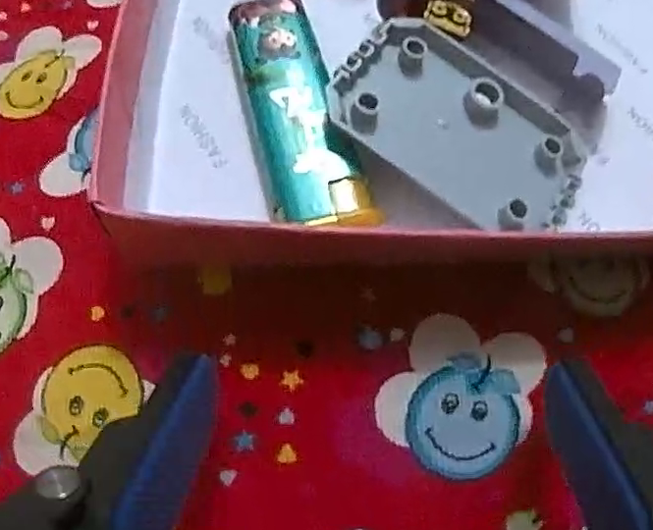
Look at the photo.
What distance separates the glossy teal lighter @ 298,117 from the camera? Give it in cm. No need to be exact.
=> Around 15 centimeters
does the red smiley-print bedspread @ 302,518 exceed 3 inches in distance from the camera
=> Yes
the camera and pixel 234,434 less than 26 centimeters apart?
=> Yes
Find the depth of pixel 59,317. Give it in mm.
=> Around 143 millimeters
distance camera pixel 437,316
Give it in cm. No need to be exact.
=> Around 14 centimeters
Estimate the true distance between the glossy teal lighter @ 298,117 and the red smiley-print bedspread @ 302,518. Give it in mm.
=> Around 96 millimeters
